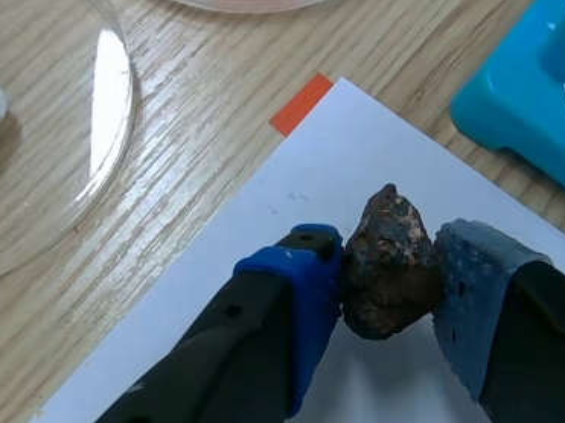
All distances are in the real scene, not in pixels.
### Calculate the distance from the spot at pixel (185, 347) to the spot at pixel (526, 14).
about 11.3 cm

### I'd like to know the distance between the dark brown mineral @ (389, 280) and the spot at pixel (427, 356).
about 2.1 cm

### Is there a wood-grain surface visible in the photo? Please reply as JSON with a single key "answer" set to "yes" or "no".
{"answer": "yes"}

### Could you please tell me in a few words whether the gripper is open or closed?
Partly closed, around an object

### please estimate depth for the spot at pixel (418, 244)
about 11.3 cm

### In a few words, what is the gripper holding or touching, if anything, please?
A dark brown, rough rock

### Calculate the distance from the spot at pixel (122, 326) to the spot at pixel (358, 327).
about 4.8 cm

